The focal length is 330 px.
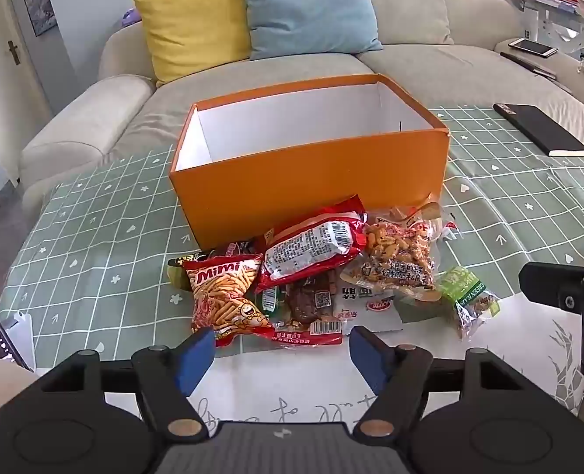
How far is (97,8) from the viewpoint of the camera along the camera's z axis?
1.013 meters

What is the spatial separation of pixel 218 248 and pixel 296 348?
0.446ft

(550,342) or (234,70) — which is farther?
(234,70)

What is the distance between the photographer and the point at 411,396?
2.67 inches

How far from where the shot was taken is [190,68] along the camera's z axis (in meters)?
0.991

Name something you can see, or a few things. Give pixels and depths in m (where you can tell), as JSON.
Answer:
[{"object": "green raisin packet", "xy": [471, 296], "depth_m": 0.244}, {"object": "white label", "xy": [311, 246], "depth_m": 0.285}, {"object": "clear peanut bag", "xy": [399, 248]}, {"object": "red Mimi bag", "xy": [228, 296], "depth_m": 0.264}, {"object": "open orange box", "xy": [311, 178], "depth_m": 0.325}]

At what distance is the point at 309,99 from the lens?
0.470 metres

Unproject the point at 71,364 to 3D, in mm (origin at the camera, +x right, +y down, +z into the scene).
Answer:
(-65, 37, 75)

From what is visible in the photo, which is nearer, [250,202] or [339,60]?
[250,202]

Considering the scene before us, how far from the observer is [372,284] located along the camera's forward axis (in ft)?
0.891

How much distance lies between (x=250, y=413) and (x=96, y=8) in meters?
1.661

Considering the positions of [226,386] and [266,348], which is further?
[266,348]

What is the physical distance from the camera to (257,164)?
1.000ft

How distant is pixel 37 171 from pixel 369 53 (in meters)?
1.043

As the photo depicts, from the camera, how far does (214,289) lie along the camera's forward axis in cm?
26.8

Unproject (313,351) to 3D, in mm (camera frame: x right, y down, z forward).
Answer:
(19, 98, 269)

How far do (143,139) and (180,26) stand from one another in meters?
0.568

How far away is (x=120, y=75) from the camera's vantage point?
1038 millimetres
